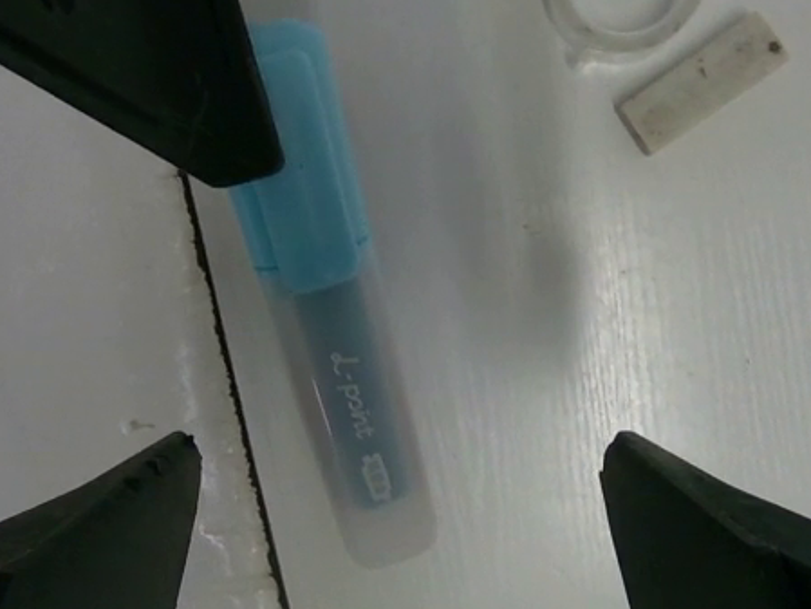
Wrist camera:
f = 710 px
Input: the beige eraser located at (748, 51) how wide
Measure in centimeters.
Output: 2.0
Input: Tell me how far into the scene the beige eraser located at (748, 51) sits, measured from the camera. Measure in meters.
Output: 0.235
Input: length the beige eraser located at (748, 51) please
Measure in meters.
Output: 0.055
